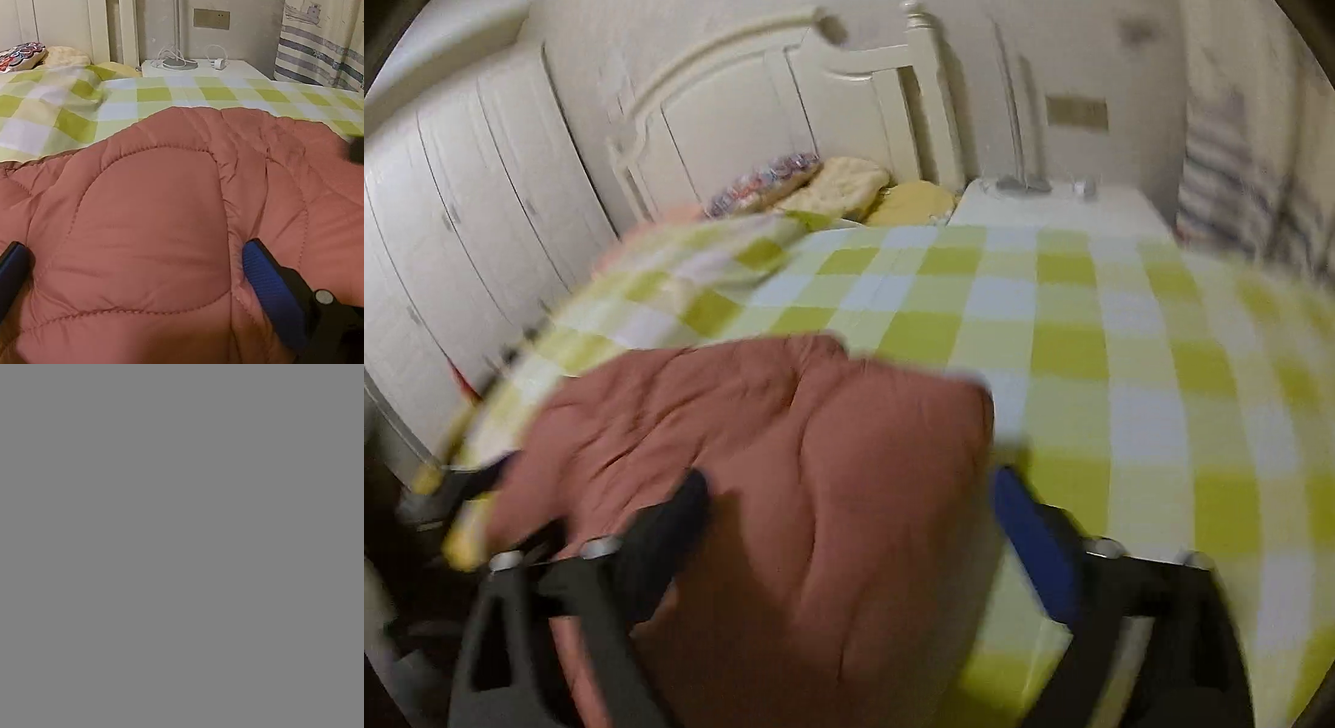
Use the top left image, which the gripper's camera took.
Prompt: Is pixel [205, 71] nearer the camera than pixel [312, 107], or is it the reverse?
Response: The nearer one is pixel [312, 107].

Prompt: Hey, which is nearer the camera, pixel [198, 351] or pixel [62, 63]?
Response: Pixel [198, 351], I think.

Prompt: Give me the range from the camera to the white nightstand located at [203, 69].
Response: The depth is 100.1cm.

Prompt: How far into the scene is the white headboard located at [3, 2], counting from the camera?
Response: That's 72.1cm.

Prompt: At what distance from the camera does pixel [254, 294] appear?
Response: Looks like 10.1cm.

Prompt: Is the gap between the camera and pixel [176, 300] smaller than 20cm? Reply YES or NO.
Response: YES.

